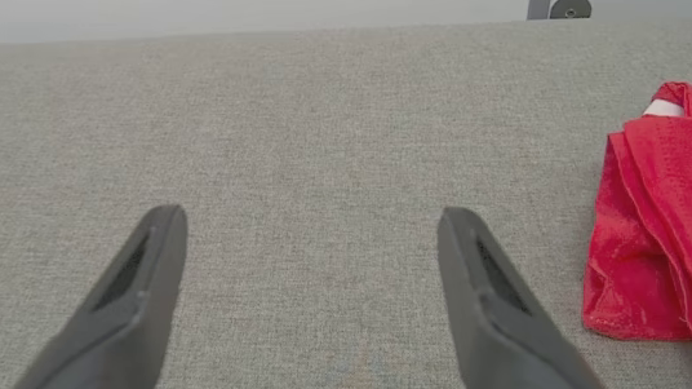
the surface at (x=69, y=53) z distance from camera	18 in
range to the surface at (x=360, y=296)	11 in
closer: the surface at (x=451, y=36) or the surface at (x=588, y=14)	the surface at (x=451, y=36)
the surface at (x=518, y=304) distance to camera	4 in
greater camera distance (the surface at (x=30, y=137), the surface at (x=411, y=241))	the surface at (x=30, y=137)
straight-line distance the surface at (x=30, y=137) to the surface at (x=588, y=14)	25 in
